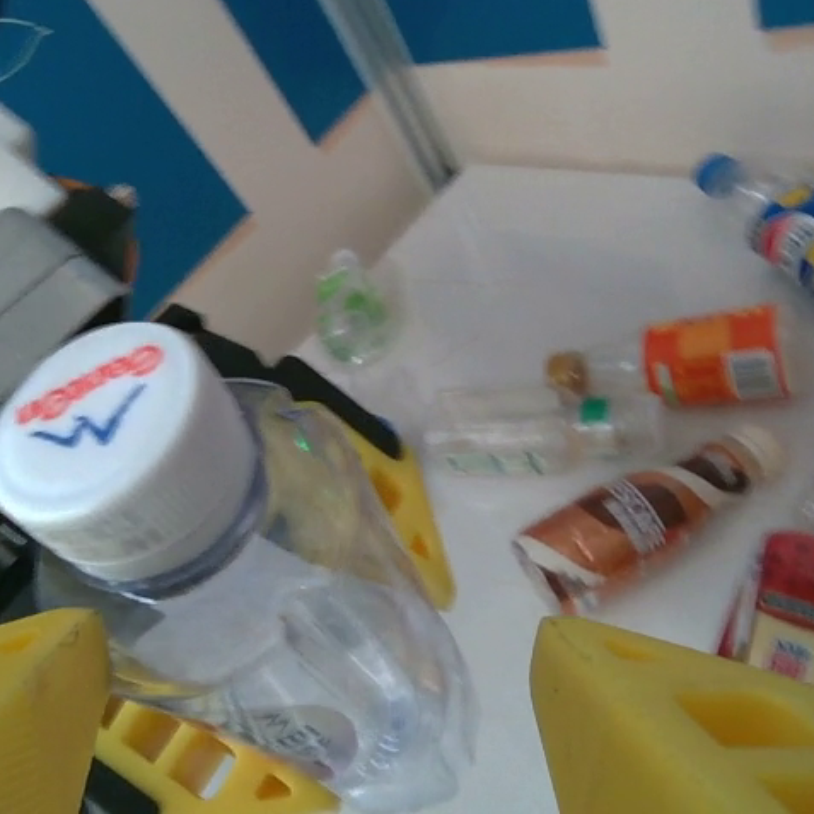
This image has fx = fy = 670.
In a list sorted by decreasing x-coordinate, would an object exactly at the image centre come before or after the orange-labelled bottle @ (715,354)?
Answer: After
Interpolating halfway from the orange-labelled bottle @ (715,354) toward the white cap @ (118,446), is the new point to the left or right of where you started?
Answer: Left
